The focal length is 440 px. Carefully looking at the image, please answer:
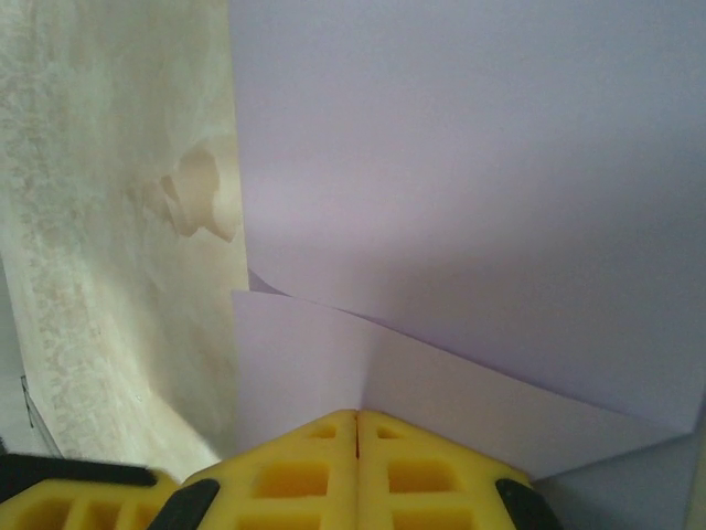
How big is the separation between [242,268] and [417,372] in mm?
61

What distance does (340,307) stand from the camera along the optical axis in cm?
9.4

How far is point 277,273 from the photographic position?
0.354ft

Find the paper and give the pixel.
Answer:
[463,166]

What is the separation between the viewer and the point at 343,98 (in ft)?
0.270

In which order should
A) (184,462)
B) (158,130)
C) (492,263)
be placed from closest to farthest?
(492,263) → (158,130) → (184,462)

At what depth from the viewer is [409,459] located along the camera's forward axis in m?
0.071

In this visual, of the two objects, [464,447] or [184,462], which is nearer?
[464,447]

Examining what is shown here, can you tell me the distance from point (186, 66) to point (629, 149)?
11.5 cm

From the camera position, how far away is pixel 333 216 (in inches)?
3.53

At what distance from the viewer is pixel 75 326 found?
289 millimetres

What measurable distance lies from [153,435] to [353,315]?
0.541 feet

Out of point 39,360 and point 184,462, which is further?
point 39,360

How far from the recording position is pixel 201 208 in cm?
13.1

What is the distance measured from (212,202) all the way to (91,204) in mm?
125

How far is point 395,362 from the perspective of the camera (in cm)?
8.5

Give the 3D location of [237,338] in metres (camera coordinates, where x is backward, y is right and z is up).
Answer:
(-0.129, -0.034, -0.020)

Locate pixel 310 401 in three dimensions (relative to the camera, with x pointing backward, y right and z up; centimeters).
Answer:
(-10.8, -1.1, -3.3)
